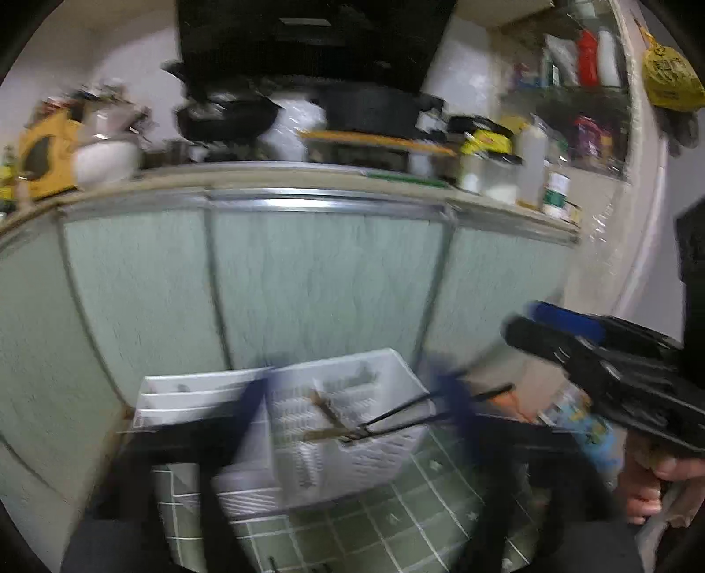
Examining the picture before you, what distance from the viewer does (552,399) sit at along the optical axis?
60.9cm

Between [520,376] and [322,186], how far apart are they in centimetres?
84.4

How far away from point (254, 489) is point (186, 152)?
33.25 inches

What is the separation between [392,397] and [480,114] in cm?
118.2

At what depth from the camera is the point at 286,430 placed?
0.26m

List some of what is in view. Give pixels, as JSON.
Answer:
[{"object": "white slotted utensil basket", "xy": [352, 423]}]

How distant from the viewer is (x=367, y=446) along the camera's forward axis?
0.632 feet

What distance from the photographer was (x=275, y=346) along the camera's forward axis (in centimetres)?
57.4

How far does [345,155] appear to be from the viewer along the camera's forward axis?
70.5 centimetres

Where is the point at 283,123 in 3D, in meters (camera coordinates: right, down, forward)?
(-0.254, -0.620, 0.838)

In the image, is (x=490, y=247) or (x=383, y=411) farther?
(x=490, y=247)

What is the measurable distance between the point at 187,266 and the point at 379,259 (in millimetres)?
378

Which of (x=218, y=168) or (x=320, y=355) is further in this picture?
(x=320, y=355)

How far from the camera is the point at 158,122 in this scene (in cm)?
71.7

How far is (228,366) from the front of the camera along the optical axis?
582 mm

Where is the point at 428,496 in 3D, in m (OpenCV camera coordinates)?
(0.101, 0.270, 0.274)

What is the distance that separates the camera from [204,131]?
52.1cm

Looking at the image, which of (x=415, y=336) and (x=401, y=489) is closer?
(x=401, y=489)
